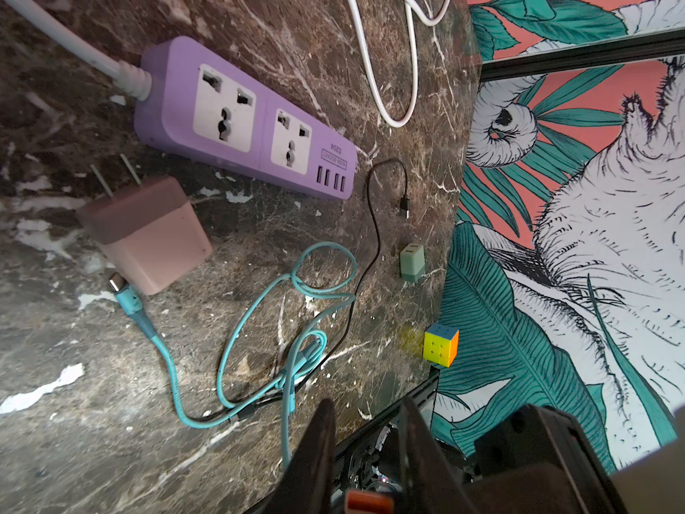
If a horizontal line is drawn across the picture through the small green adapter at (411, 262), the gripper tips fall below it.
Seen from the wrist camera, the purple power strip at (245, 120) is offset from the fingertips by 7.0 centimetres to the left.
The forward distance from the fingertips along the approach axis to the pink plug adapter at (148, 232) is 6.7 centimetres.
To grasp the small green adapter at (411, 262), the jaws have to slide right.
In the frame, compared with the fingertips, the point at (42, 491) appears lower.
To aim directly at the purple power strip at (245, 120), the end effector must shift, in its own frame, up.
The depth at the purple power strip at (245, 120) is 17.1 centimetres.
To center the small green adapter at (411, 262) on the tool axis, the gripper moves 7.1 centimetres to the right and 12.6 centimetres down.
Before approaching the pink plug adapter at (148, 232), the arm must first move 10.5 centimetres to the left and 3.1 centimetres up.
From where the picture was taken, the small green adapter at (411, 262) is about 43.8 centimetres away.
